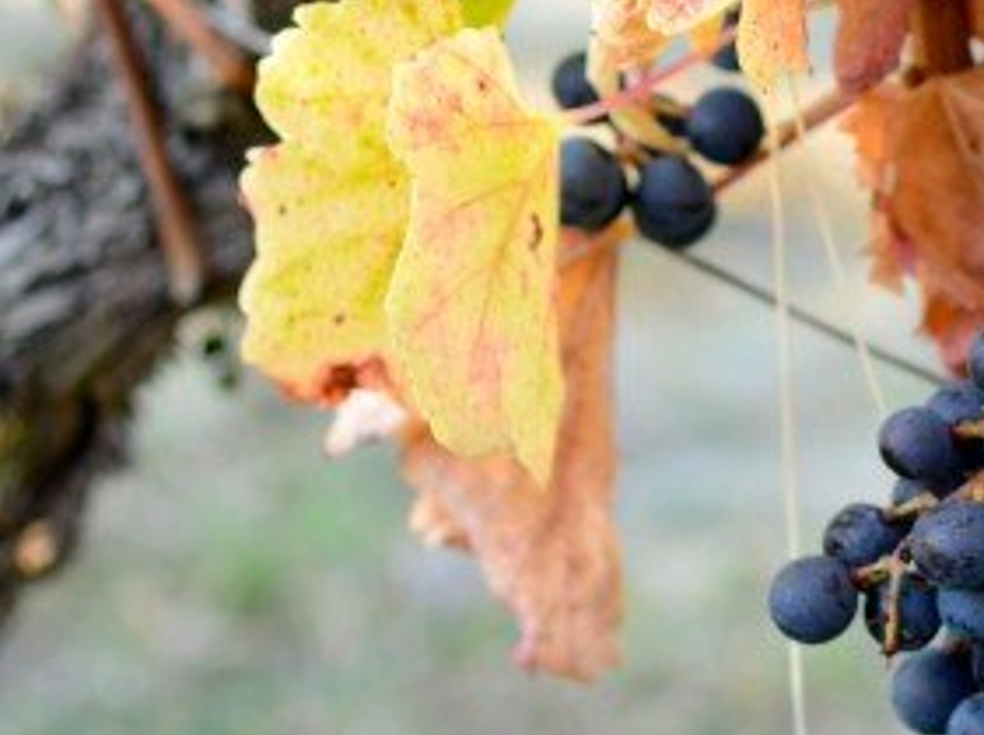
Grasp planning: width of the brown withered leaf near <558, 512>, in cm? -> 3.6 centimetres
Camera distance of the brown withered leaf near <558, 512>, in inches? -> 31.0 inches
